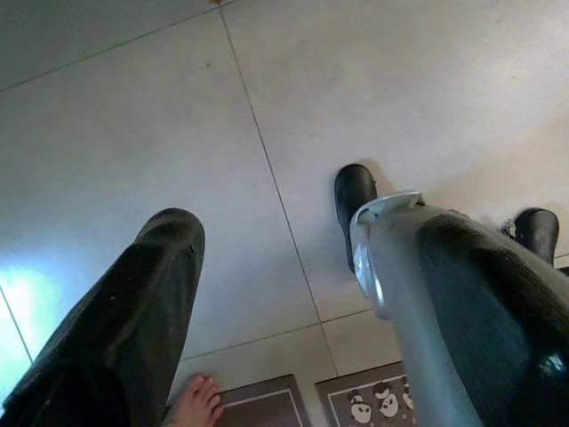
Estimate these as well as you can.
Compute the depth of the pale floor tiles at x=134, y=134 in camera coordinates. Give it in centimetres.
64.6
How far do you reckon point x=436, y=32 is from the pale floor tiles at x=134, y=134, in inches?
21.4
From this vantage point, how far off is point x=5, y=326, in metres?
0.736
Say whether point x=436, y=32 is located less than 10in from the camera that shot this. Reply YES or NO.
NO
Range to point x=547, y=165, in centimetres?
61.3
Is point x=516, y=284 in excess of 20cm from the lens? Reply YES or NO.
NO
